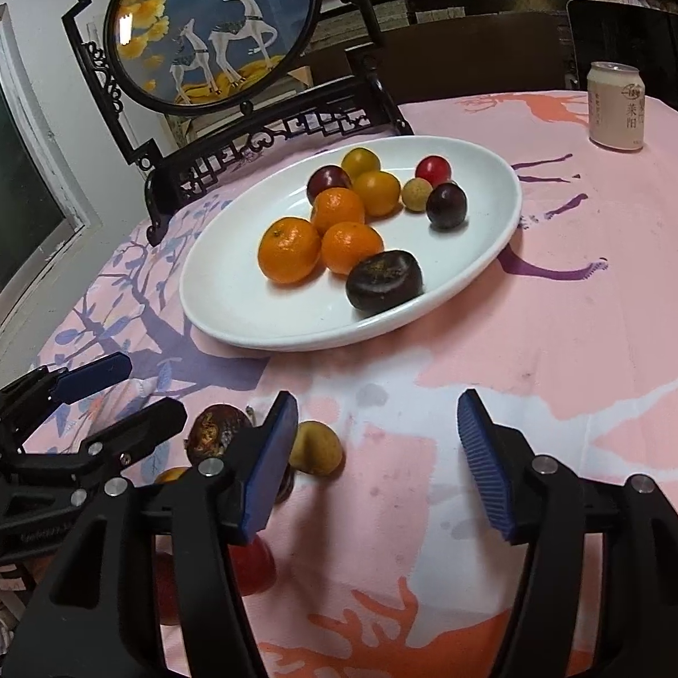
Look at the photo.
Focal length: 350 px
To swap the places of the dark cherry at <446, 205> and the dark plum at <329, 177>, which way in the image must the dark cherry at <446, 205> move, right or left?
left
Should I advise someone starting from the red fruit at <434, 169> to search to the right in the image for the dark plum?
no
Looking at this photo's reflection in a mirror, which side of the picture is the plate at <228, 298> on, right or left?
right
